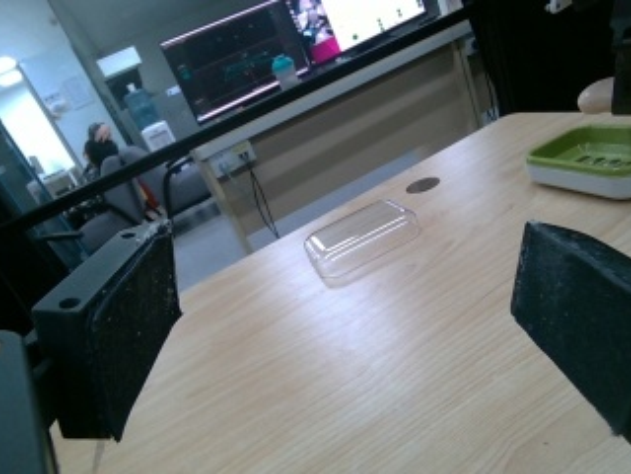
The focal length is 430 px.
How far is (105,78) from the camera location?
13.254 ft

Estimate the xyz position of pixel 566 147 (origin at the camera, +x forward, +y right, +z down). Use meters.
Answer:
(0.507, 0.294, -0.105)

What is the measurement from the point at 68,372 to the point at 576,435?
0.878ft

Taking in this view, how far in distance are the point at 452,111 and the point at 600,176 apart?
4.499 feet

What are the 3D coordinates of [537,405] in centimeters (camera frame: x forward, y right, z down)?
(26.4, 13.5, 10.3)

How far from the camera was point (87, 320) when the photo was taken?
0.066 m

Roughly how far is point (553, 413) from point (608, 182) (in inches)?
10.08

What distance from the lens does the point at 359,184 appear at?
1679 mm

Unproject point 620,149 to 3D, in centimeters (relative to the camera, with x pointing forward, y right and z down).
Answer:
(46.5, 32.6, -9.4)

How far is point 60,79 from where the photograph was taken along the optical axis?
12.838 feet

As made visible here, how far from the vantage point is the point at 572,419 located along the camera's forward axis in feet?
0.814

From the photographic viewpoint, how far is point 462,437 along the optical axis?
0.868 ft

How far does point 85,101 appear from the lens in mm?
3975

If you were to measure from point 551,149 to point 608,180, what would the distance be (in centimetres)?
10.9

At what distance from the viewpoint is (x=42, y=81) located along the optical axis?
3.877m

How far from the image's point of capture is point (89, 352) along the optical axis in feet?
0.215

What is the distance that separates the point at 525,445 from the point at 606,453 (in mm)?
38
